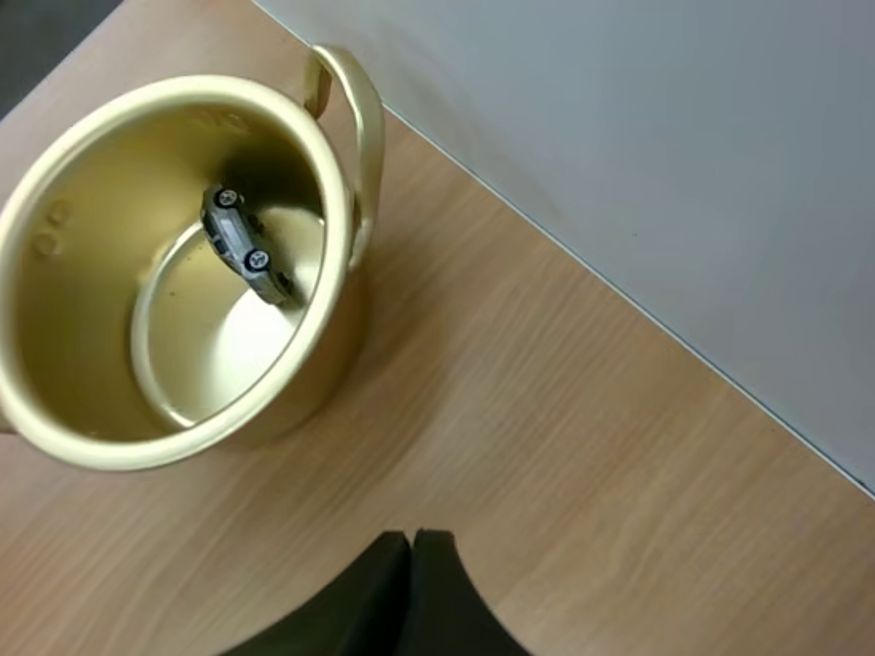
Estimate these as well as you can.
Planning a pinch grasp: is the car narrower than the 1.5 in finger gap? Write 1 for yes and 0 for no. 1
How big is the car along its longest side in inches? 2.4 in
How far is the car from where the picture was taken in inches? 11.0 in
